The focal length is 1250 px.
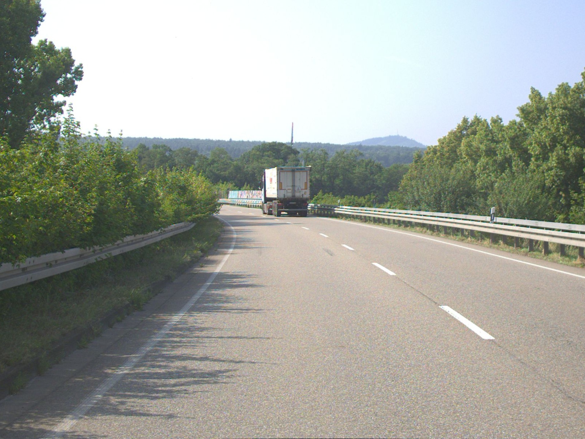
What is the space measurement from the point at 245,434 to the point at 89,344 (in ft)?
17.1

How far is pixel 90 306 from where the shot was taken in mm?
15052

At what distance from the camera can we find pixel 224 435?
8128 mm

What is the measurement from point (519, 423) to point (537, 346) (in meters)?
4.38

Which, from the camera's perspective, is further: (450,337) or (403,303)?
(403,303)

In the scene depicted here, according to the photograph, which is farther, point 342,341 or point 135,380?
point 342,341

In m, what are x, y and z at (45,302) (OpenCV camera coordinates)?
(-3.01, 1.00, 15.28)

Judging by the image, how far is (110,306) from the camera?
15.3 meters

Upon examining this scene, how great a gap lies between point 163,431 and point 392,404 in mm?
1879

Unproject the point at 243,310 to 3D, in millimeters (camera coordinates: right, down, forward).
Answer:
(-674, 1242, 17193)

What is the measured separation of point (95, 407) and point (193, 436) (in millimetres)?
1444

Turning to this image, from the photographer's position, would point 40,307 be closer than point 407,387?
No

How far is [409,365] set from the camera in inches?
449

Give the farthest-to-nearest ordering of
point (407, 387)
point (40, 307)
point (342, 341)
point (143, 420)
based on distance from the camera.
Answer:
point (40, 307) > point (342, 341) > point (407, 387) > point (143, 420)

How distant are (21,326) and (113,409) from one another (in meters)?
3.99

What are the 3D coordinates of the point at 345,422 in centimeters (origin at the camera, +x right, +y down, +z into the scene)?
(36, 138, 857)

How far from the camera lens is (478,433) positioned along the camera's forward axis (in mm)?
8181

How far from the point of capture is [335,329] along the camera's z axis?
1463cm

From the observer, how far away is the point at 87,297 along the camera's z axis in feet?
55.0

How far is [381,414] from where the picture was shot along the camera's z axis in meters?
8.82

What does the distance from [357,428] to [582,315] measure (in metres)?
8.51

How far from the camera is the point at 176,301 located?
1896 cm

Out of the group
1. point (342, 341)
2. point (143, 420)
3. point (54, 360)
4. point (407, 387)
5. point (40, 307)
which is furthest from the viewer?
point (40, 307)
